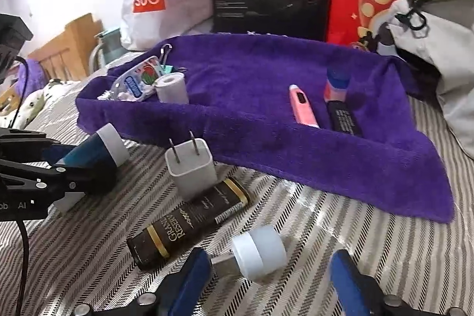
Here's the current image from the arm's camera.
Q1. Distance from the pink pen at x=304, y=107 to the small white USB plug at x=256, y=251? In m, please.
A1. 0.127 m

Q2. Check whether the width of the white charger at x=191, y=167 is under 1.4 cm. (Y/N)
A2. N

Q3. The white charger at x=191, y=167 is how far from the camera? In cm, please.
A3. 12.9 cm

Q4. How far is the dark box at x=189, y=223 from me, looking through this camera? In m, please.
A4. 0.126 m

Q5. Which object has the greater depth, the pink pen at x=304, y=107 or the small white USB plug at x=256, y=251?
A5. the pink pen

